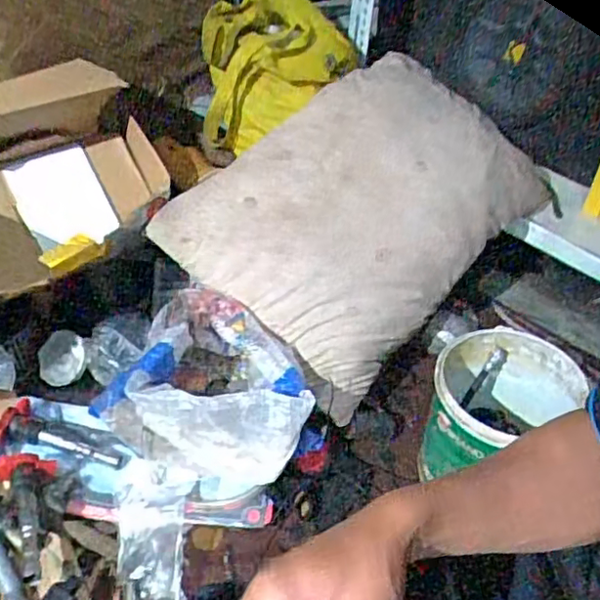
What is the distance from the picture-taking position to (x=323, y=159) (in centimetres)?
86.3

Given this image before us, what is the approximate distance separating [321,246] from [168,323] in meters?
0.223

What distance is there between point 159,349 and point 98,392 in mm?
223

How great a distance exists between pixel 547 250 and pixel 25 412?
86.0 centimetres

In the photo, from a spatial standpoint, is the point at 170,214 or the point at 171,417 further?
the point at 170,214

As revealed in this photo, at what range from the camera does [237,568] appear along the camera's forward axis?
775 millimetres

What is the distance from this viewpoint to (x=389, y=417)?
883 mm

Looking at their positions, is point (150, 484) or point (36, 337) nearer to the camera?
point (150, 484)

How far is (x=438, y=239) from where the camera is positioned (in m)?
0.878

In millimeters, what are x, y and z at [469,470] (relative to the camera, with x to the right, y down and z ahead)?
(114, 115, 419)

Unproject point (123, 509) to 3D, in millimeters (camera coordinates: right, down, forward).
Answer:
(-211, 251, 743)

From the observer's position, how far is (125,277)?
87.2cm

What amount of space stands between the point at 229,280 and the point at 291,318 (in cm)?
9.6

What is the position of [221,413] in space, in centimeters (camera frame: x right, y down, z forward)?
(-8.8, 12.8, 69.8)

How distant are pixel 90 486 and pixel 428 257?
54.7 centimetres

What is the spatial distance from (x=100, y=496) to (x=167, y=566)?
0.130 m

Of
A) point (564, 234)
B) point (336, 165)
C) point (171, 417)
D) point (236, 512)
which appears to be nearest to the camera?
point (171, 417)

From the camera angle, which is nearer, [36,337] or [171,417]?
[171,417]

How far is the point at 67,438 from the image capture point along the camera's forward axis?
2.704 feet

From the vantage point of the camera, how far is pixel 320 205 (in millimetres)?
844

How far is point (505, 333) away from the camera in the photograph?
80.2 cm

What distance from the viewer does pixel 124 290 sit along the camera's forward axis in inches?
35.00

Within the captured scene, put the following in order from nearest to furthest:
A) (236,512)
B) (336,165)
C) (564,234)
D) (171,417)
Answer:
(171,417), (236,512), (336,165), (564,234)
